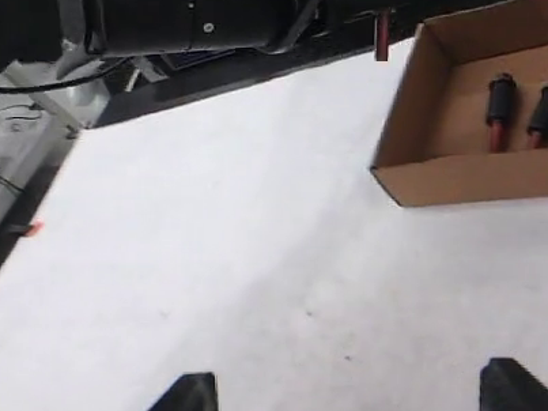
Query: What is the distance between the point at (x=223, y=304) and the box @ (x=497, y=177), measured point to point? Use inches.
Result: Looks like 9.6 inches.
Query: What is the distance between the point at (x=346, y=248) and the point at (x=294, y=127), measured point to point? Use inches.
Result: Looks like 6.7 inches.
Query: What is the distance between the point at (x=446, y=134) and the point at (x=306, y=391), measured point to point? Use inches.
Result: Looks like 8.5 inches.
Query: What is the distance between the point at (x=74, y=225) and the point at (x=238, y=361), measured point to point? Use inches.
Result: Looks like 14.1 inches.
